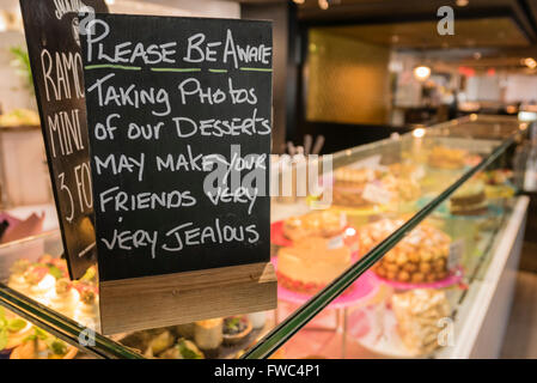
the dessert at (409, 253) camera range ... 5.7 feet
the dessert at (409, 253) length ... 0.8 feet
